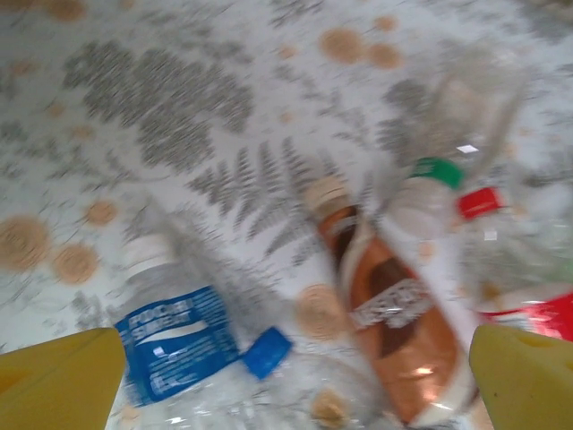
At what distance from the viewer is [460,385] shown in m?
0.19

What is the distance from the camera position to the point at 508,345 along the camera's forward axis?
79 mm

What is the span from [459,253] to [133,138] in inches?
10.82

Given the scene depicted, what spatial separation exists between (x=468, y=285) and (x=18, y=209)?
0.34m

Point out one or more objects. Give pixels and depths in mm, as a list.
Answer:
- brown-labelled bottle (394, 331): 201 mm

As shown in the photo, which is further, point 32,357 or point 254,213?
point 254,213

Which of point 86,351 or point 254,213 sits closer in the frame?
point 86,351

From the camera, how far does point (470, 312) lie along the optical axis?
268 millimetres

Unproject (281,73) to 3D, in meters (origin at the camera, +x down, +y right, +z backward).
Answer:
(-0.124, -0.007, -0.305)

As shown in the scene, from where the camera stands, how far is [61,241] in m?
0.24

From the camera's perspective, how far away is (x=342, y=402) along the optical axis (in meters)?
0.24

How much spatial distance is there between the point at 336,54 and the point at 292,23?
0.05m

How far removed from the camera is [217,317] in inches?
7.95

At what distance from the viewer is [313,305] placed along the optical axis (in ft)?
0.83

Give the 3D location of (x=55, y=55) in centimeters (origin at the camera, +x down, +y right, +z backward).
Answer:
(-13.0, -19.2, -28.2)

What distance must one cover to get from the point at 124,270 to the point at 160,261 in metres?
0.05

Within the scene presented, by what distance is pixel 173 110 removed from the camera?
28.2 centimetres

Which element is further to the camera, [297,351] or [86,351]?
[297,351]
